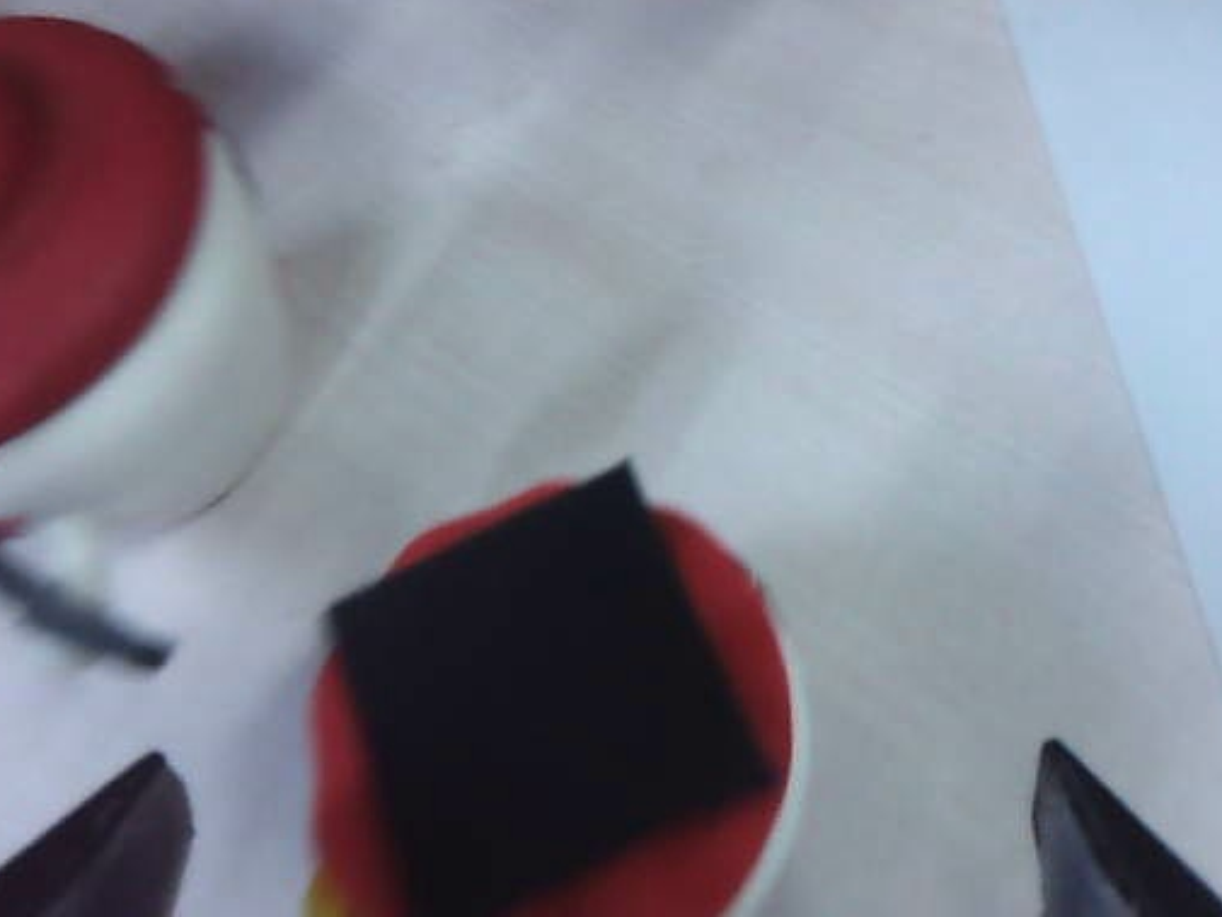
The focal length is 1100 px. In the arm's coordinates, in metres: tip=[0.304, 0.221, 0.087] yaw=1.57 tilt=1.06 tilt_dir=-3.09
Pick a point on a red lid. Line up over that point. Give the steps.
Red lid: at (76, 277)
Where the gripper would land: (636, 777)
Offset right in the picture: about -0.065 m
Offset up in the picture: about 0.051 m
Picture right, in the arm's axes = (cos(yaw), sin(yaw)) = (cos(1.57), sin(1.57)) = (0.001, 1.000)
Picture up, in the arm's axes = (-sin(yaw), cos(yaw)) = (-1.000, 0.001)
Move = offset right * picture right + offset up * picture up = -0.065 * (0.001, 1.000) + 0.051 * (-1.000, 0.001) = (-0.051, -0.065) m
New position = tip + move = (0.304, 0.221) + (-0.051, -0.065) = (0.253, 0.156) m
Length of the move = sqrt((-0.051)^2 + (-0.065)^2) = 0.083 m
Already lined up (within 0.02 m)? 0.083 >= 0.02, so no
